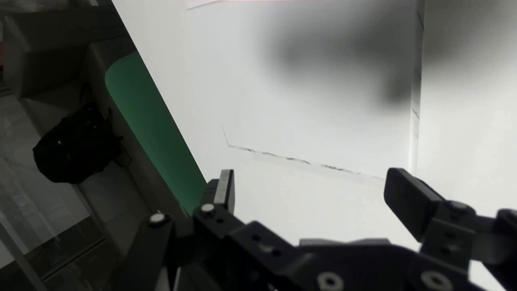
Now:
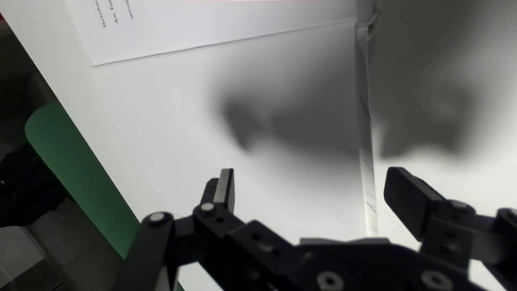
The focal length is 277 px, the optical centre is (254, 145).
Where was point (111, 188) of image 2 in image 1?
[171, 134]
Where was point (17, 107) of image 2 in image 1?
[73, 76]
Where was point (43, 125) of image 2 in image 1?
[120, 75]
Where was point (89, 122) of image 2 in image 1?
[163, 69]
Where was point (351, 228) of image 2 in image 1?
[397, 135]
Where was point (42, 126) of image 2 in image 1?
[119, 76]
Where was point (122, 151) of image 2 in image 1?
[191, 94]
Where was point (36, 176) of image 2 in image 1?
[87, 139]
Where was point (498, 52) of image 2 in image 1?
out of view
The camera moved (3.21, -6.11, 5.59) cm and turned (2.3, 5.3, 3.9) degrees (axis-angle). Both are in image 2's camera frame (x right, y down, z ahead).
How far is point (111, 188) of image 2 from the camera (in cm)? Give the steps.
Match in image 1: (171, 134)
Lens distortion: small
With the camera's turn undone = (171, 134) rotated by (-2.3, -5.3, -3.9) degrees = (142, 152)
Parallax in y = 152 - 188 = -36 px
Pixels from centre = 152 - 145 = 7 px
Depth = (focal length · move down - pixels from centre · move ahead) / parallax = (277 · (-6.11) - 7 · 5.59) / (-36) = (-1692.47 - 39.13) / (-36) = -1731.6 / (-36) = 48.1 cm
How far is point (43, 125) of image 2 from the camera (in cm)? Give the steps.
Match in image 1: (120, 75)
Lens distortion: small
With the camera's turn undone = (120, 75) rotated by (-2.3, -5.3, -3.9) degrees = (84, 94)
Parallax in x = 84 - 43 = 41 px
Pixels from centre = 84 - 254 = -170 px
Depth = (focal length · move right - pixels from centre · move ahead) / parallax = (277 · 3.21 - (-170) · 5.59) / 41 = (889.17 - (-950.3)) / 41 = 1839.47 / 41 = 44.9 cm
